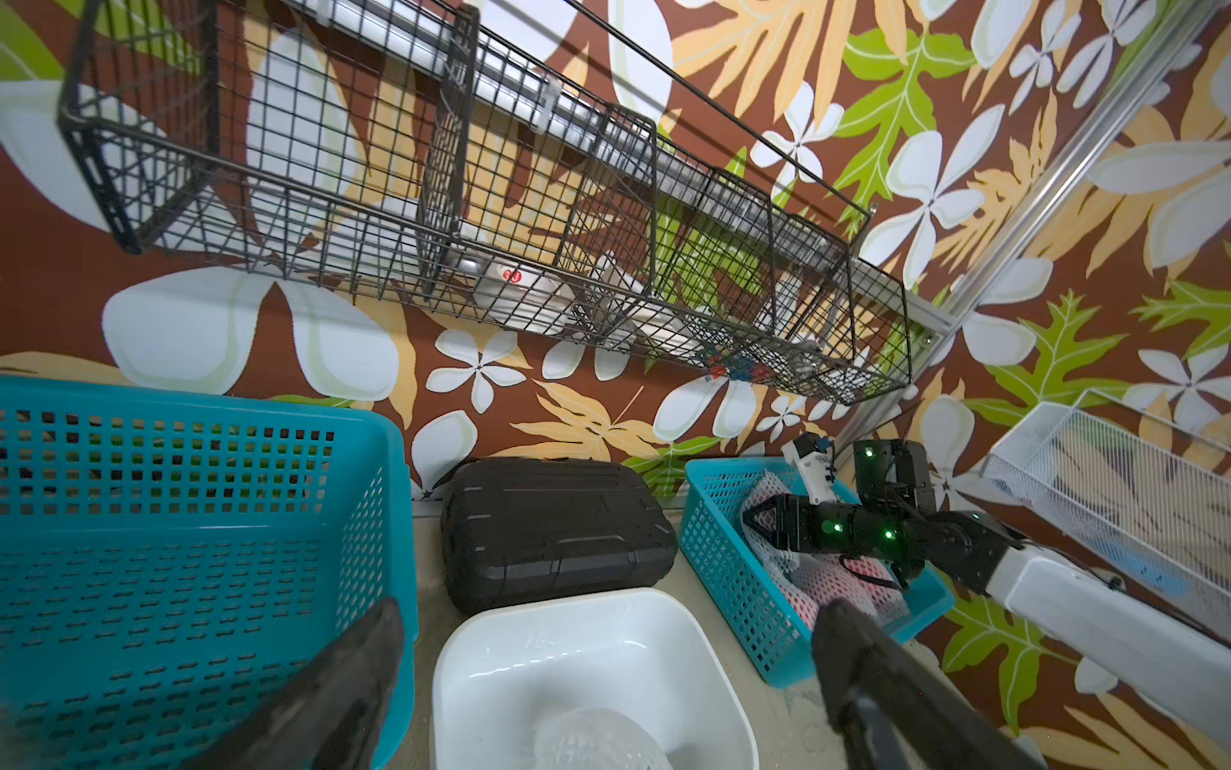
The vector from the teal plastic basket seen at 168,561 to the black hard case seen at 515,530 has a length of 25.5 cm.
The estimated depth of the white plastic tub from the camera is 42.7 cm.
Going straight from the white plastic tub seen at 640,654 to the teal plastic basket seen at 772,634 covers 14.4 cm.
